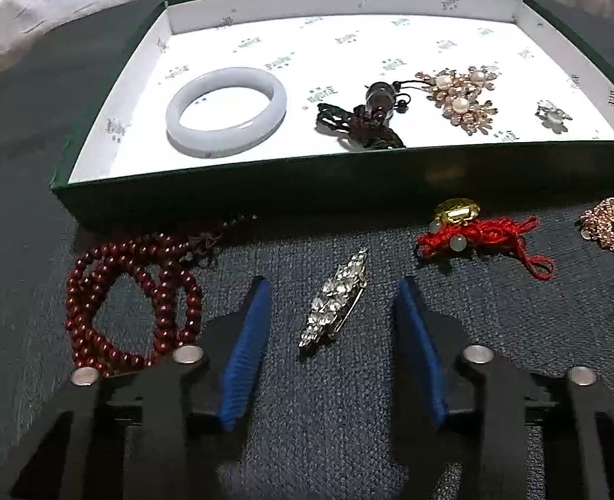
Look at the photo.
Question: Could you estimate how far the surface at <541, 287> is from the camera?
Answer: 126 mm.

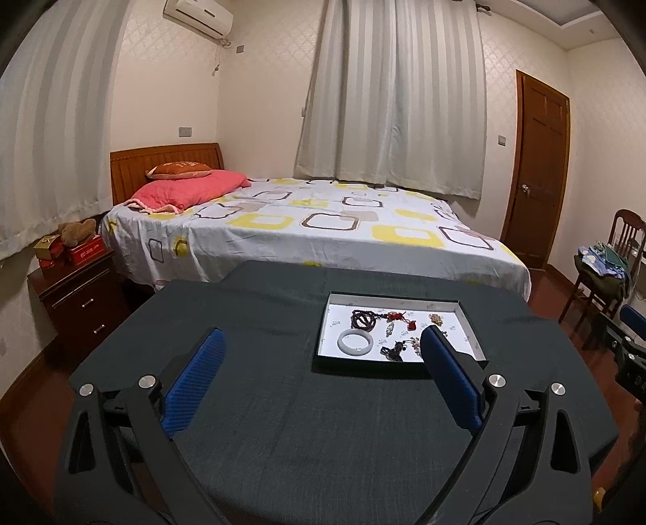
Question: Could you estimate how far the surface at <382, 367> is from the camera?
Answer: 389 mm.

